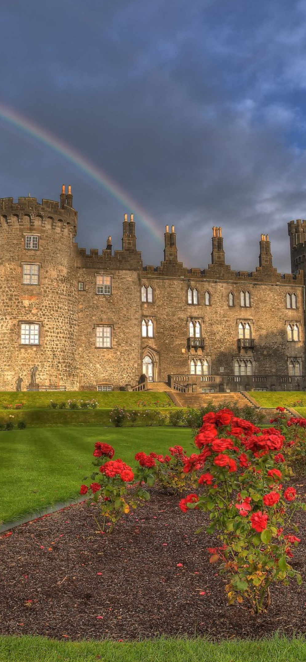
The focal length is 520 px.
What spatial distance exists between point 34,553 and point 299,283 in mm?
47732

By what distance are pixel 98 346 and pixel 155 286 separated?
7745mm

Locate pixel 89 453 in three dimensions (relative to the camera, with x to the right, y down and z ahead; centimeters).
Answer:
(-179, 348, 1475)

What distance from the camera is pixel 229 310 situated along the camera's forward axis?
48657 millimetres

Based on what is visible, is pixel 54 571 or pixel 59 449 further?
pixel 59 449

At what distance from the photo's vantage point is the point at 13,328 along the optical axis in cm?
3883

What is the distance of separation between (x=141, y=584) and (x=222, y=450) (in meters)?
1.90

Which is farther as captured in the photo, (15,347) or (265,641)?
(15,347)

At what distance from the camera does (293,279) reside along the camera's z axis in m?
51.1

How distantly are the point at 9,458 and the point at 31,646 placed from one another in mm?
9838

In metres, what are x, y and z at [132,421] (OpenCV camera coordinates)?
(-1.00, 4.34, 24.84)

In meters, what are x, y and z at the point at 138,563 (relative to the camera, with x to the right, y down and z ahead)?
(-0.17, 2.80, 6.18)

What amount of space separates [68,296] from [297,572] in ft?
123

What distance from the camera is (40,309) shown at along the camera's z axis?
130ft

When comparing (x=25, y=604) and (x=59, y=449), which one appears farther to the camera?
(x=59, y=449)

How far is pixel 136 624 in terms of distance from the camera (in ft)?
15.2

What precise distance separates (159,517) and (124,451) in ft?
21.1

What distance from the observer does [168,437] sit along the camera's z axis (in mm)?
18360

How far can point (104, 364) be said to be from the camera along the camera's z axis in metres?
43.5

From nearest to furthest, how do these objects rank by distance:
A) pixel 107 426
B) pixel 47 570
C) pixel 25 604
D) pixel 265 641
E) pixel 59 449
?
pixel 265 641, pixel 25 604, pixel 47 570, pixel 59 449, pixel 107 426

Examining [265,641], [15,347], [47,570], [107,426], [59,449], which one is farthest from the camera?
[15,347]

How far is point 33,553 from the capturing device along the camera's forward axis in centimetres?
666

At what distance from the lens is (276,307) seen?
50055mm
